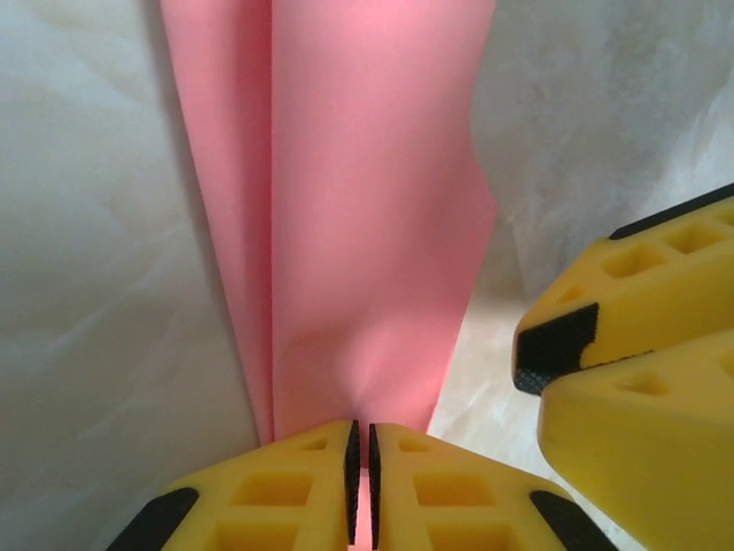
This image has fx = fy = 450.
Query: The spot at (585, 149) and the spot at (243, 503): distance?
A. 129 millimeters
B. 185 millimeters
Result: A
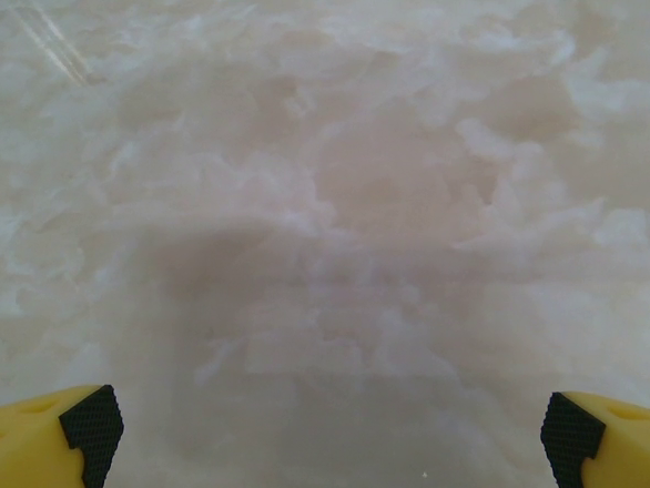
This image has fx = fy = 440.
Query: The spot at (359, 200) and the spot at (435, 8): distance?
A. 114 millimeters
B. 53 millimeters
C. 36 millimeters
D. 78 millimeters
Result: A
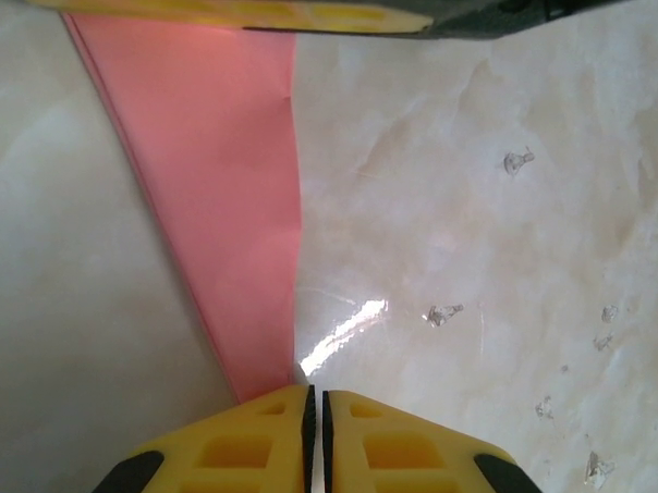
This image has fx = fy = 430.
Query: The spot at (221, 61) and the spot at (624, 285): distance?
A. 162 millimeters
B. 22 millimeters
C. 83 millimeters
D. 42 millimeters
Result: A
